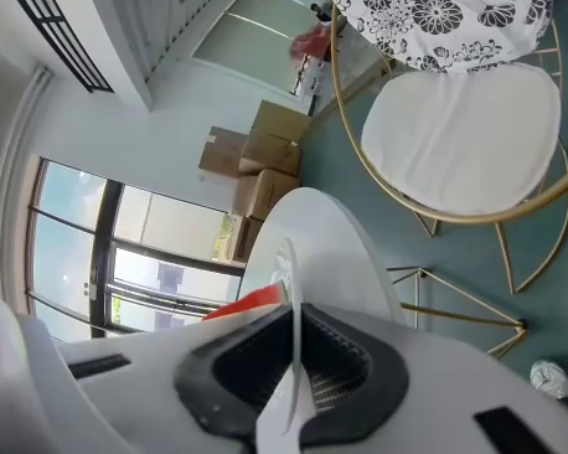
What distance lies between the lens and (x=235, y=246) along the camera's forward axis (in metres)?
1.844

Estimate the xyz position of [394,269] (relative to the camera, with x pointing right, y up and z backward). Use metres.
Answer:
(0.464, -0.188, -0.714)

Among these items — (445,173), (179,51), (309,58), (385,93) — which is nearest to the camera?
(445,173)

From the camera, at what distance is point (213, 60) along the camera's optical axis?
97.00 inches

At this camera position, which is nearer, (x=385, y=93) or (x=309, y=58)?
(x=385, y=93)

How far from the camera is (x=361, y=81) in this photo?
1484mm

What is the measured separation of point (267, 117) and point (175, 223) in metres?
2.212

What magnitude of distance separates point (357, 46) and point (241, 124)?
6.999 ft

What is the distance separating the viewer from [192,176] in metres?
2.561

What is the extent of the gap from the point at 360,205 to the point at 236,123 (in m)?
2.485

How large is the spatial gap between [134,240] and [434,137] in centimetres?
351.8

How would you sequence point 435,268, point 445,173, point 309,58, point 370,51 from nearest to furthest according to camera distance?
point 445,173 → point 435,268 → point 370,51 → point 309,58

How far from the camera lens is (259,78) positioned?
2.739 meters

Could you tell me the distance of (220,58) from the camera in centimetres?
249.6

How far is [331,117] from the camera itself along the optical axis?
1.780m

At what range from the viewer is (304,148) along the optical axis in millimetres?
2270

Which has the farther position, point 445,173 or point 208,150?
point 208,150

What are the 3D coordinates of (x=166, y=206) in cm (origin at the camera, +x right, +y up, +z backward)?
(-183.0, 29.1, -270.2)

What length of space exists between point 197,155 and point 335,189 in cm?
217.2

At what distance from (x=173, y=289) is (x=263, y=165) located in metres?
2.355

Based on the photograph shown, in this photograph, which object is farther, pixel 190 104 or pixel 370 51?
pixel 190 104

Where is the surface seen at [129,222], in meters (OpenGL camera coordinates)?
(-2.421, 0.024, -2.538)

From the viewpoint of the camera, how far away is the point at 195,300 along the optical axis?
2.815 metres
